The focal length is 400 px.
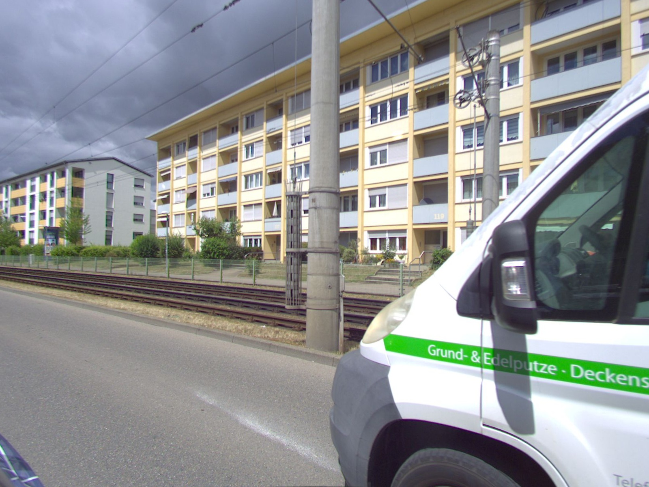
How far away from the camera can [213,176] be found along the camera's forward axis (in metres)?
39.3

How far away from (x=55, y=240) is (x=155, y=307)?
4403 cm

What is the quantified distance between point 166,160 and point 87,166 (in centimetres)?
1847

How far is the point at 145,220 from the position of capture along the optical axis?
63.6 meters

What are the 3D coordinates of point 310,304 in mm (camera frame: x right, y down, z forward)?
(-475, 1801, 12188)

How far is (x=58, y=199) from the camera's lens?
185 ft

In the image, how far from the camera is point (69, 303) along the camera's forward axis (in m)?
10.5

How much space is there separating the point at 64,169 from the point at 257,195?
38.7m

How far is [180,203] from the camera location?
44208 millimetres

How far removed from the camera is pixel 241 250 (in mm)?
31269

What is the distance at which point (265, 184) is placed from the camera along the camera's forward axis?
33.1 metres

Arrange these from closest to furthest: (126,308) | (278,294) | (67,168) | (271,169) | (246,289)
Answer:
1. (126,308)
2. (278,294)
3. (246,289)
4. (271,169)
5. (67,168)

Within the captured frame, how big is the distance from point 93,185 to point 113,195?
301 centimetres

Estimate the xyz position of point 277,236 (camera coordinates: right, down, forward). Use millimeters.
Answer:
(-4142, -572, 33994)

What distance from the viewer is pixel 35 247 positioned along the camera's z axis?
52.1 meters

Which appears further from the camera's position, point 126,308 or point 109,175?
point 109,175

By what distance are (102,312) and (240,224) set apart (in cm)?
2701

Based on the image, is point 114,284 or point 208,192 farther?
point 208,192

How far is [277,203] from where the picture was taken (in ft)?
111

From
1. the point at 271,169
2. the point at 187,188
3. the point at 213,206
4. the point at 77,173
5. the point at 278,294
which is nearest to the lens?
the point at 278,294

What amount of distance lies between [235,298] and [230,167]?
984 inches

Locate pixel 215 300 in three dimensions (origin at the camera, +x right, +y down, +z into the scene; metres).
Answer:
(-3.50, 1.76, 12.75)

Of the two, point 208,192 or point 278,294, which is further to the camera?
point 208,192
